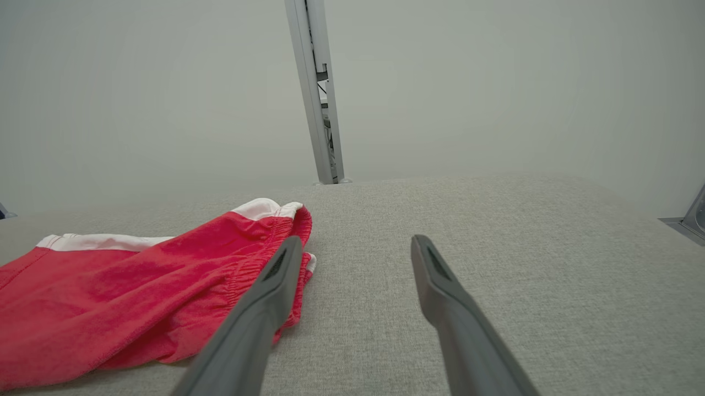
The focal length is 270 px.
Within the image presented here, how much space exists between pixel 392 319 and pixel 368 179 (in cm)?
54.7

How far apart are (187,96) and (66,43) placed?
0.892 ft

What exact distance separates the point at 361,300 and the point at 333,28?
1.833ft

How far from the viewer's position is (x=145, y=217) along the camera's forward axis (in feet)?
1.163

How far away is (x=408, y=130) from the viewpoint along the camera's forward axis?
2.081 feet

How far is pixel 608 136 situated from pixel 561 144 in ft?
0.350

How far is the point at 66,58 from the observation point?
0.563 metres

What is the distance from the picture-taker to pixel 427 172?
0.687m

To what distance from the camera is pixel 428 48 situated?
546 mm

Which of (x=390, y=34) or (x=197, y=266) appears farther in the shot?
(x=390, y=34)

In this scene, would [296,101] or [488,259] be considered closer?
[488,259]

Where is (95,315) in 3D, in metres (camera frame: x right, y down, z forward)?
(-0.167, 0.063, 0.171)

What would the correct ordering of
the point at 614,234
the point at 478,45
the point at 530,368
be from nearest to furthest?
the point at 530,368 < the point at 614,234 < the point at 478,45

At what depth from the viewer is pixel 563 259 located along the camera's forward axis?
0.224 meters

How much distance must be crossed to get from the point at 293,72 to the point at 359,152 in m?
0.226

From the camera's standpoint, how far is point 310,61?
22.51 inches

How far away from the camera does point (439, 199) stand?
1.086 feet

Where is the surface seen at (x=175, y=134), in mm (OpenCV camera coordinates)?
(-427, -205, 649)

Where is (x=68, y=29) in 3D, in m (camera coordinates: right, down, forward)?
(-0.601, -0.401, 0.534)

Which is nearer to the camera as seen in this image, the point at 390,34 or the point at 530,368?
the point at 530,368

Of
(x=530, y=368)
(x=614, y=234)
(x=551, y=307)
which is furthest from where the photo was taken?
(x=614, y=234)

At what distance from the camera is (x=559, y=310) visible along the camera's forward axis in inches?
7.22

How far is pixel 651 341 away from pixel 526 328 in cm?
7.7
